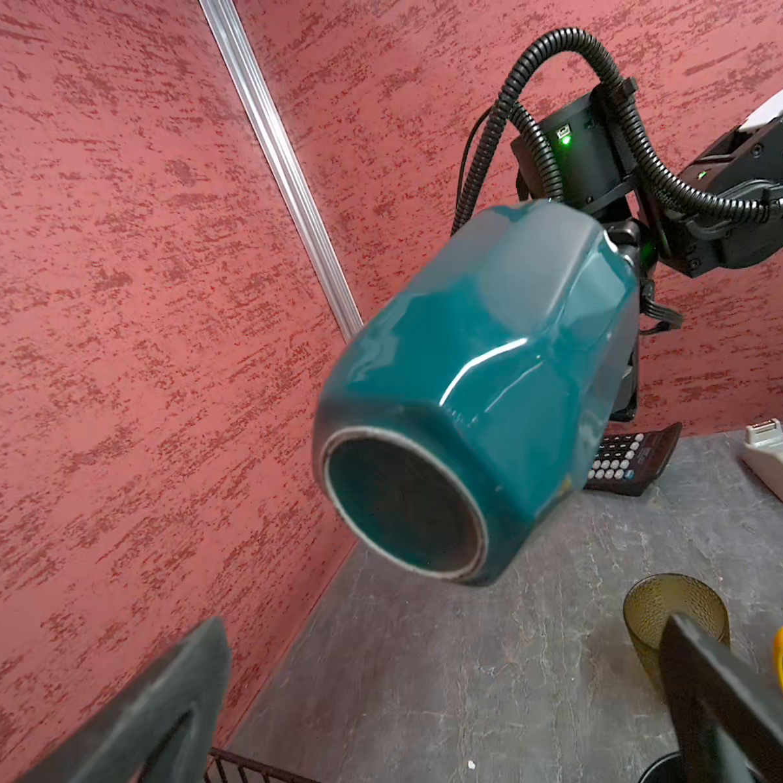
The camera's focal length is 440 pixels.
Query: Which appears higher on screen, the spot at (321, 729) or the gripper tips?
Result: The gripper tips.
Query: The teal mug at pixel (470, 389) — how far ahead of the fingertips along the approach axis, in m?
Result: 0.024
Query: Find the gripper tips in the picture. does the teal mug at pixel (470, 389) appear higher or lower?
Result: Higher.
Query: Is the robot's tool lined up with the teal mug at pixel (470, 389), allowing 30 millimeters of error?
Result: No.
